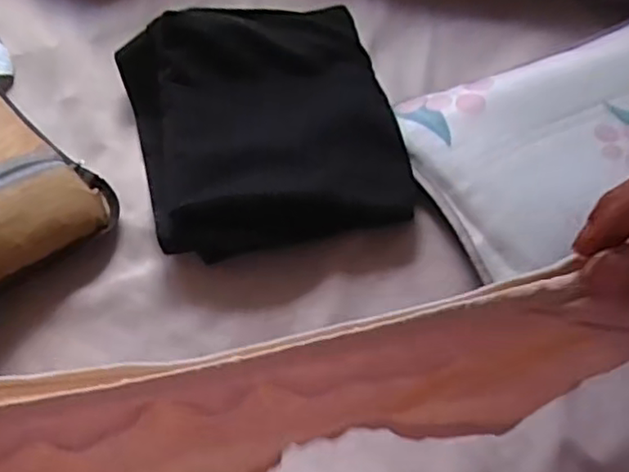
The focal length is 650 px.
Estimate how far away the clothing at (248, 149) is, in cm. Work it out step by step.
Edge pixels: (141, 149), (387, 97)
Physical size ≈ 25.5 cm
Size in pixels = √((387 - 141)² + (149 - 97)²) = 251 px
Depth = focal length × physical size / size in pixels = 650 × 25.5 / 251 = 66.0 cm
